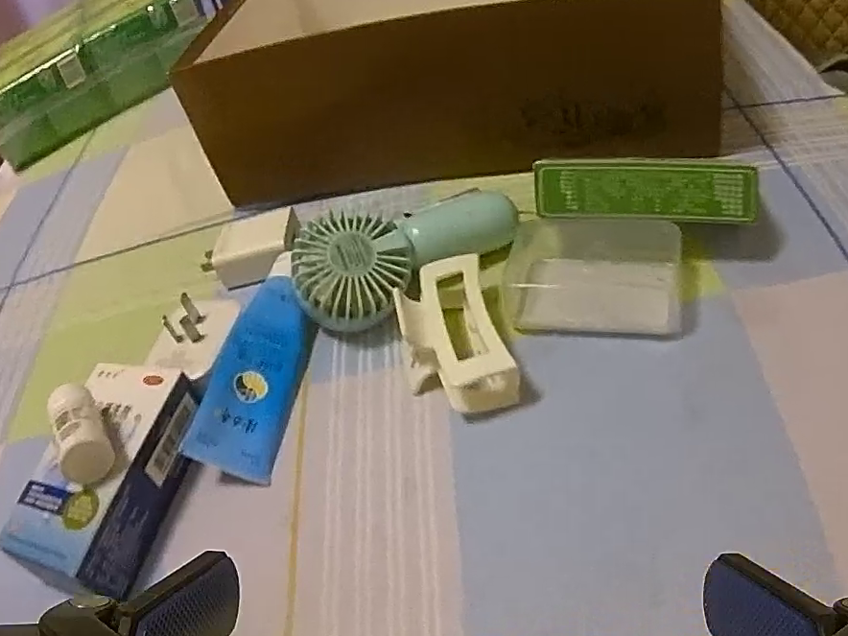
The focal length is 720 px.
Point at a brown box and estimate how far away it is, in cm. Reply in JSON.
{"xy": [497, 37], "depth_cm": 37.0}
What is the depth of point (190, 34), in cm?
63.6
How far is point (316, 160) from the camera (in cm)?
45.2
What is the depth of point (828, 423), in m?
0.290
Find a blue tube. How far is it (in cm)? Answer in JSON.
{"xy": [235, 435], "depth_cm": 34.0}
